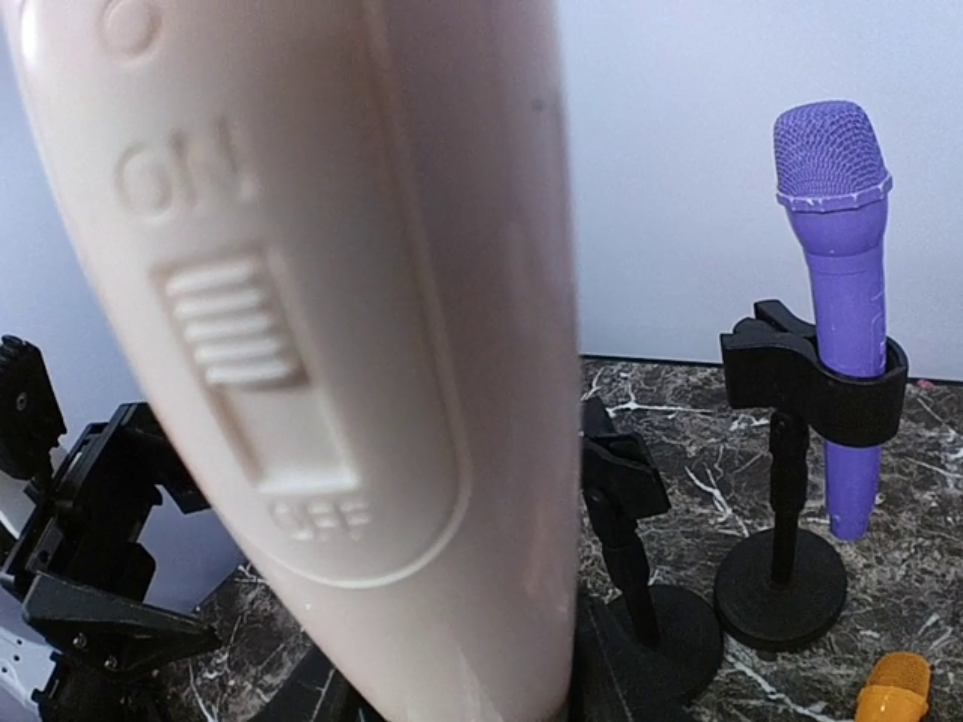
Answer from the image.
Is the purple microphone inside 34 cm of the manipulator's finger tips? -> Yes
Estimate the distance between the fingertips and the black stand seen at column 780, row 582. I need it in centimeters. -> 33.6 cm
